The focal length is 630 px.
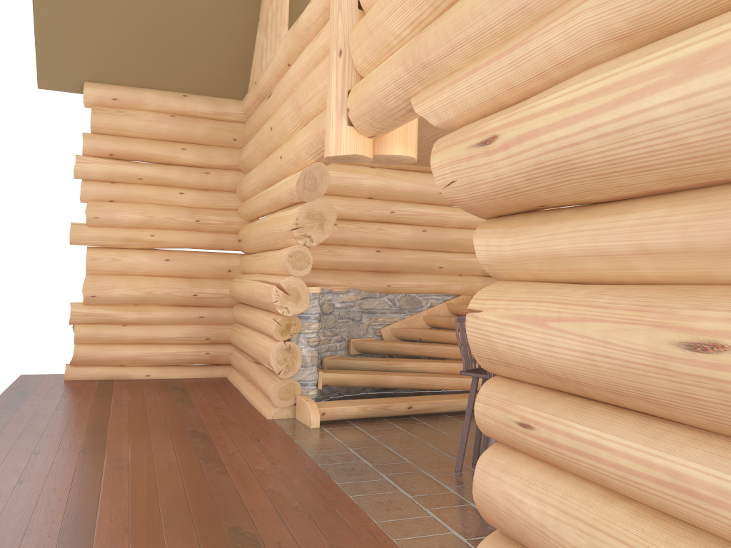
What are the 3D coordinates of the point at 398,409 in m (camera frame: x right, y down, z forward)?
(0.38, 1.57, 7.32)

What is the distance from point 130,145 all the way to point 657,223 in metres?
8.69

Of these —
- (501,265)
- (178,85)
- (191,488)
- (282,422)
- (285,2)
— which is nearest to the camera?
(501,265)

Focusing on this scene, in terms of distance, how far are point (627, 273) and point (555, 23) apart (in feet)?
3.53

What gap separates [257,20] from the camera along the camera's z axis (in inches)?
367

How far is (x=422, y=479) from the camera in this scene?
514 centimetres

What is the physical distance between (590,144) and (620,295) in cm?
54

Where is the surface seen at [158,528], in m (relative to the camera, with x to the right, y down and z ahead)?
(-1.30, 1.60, 3.99)

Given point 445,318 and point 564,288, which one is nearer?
point 564,288

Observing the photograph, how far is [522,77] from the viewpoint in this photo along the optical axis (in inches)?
112

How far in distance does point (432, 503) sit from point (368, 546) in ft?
3.01

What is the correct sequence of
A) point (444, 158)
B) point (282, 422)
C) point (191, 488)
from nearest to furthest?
point (444, 158), point (191, 488), point (282, 422)

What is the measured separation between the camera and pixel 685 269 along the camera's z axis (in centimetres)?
204

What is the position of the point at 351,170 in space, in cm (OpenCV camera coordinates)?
(-19, -142, 869)

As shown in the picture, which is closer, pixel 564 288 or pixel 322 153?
pixel 564 288

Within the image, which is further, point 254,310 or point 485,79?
point 254,310

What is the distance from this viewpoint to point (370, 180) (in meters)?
8.75

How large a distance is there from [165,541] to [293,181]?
3786mm

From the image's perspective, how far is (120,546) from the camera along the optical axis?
12.2 ft

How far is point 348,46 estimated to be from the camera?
16.5 ft

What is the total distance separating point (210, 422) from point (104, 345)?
133 inches

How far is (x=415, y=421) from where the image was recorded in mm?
7283

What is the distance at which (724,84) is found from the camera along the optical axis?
1.72 metres
